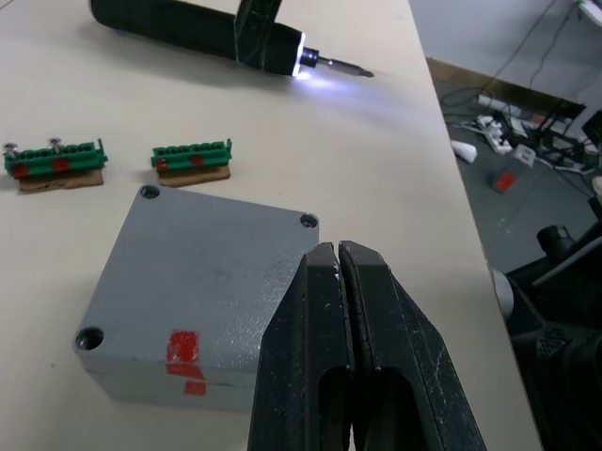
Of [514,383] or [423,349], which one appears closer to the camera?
[423,349]

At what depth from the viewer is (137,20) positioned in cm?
29.1

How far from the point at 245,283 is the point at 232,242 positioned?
1.9 cm

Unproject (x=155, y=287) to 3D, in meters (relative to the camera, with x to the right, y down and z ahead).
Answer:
(-0.050, 0.022, 0.128)

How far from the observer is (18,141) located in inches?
9.09

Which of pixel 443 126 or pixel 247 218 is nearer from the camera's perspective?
pixel 247 218

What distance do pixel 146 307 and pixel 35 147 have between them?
0.176 metres

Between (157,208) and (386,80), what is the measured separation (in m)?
0.307

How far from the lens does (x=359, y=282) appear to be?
0.240 feet

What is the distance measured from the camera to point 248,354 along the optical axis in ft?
0.392

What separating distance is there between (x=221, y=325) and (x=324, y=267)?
6.2 cm

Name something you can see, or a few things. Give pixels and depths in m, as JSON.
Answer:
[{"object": "flat grey lid", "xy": [206, 272], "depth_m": 0.135}]

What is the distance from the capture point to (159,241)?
5.47 inches

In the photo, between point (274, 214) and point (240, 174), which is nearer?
point (274, 214)

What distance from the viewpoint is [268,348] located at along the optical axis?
0.063 m

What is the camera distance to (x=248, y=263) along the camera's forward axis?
0.141 meters

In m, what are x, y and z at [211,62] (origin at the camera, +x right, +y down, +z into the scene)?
(-0.080, -0.144, 0.326)

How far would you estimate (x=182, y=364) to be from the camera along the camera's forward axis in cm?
11.4
